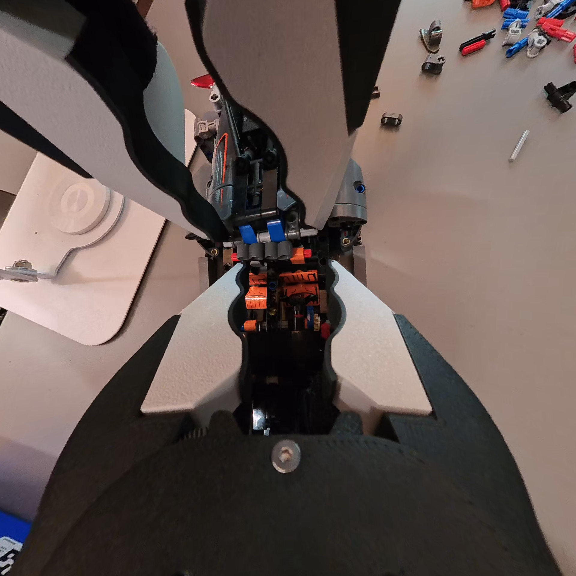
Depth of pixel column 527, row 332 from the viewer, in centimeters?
Close to 15.4 centimeters.
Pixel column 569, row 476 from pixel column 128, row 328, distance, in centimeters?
roughly 31.0 centimeters
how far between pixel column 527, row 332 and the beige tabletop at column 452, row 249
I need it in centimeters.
Estimated: 6.9 centimeters.
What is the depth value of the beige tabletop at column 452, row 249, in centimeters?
That's 16.9 centimeters.
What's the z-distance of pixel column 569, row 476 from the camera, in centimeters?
The depth is 13.9 centimeters.
